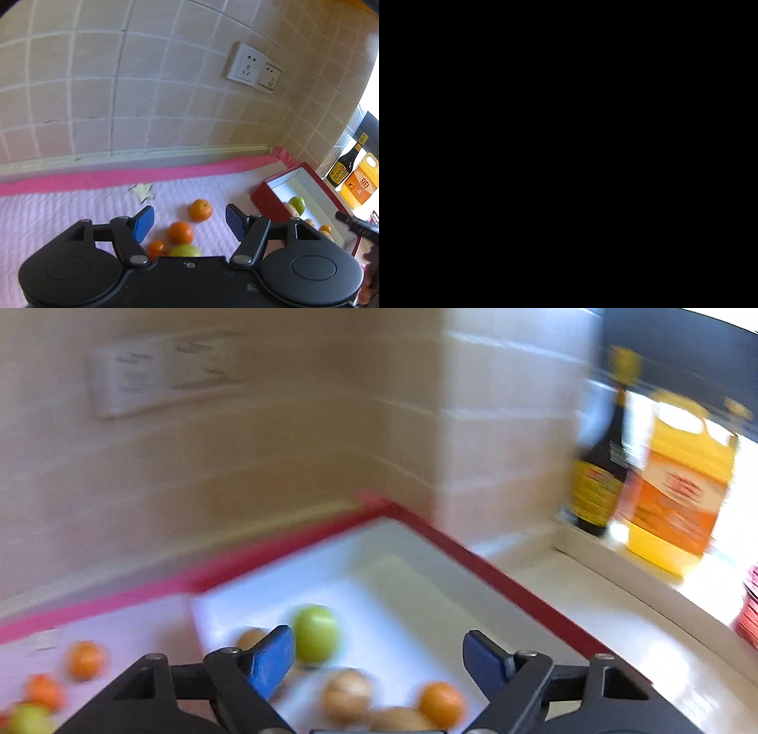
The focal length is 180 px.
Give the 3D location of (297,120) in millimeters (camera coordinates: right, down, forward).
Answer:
(353, -145, 491)

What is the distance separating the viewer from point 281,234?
8.6 centimetres

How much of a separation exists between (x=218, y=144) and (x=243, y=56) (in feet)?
0.789

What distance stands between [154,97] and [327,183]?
739 millimetres

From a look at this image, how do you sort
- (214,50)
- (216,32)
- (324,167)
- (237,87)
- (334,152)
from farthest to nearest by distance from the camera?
(324,167), (334,152), (237,87), (214,50), (216,32)

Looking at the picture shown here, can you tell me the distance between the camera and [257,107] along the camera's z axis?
1.427 ft

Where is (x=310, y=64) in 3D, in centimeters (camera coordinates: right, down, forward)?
(38.2, -31.5, 39.4)

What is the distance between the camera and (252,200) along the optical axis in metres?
0.385

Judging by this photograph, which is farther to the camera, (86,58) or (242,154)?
(242,154)

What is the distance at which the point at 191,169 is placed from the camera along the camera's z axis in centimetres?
40.5

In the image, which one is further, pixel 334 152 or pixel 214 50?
pixel 334 152

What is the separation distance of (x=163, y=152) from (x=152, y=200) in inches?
5.05

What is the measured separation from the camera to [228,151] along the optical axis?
19.28 inches

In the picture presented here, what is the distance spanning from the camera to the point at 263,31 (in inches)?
10.70

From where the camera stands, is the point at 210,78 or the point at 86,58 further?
the point at 210,78

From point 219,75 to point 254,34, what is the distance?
0.406ft

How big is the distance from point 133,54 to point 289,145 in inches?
21.02

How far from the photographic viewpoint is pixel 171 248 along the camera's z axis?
0.830 feet

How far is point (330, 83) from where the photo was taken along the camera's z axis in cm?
36.0

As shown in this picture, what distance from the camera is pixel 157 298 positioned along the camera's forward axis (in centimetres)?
4.2

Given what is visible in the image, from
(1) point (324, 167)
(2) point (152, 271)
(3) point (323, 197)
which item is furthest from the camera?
(1) point (324, 167)

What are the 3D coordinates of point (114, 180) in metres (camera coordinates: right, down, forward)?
(-0.141, 0.030, 0.309)

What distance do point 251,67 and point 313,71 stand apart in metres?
0.278
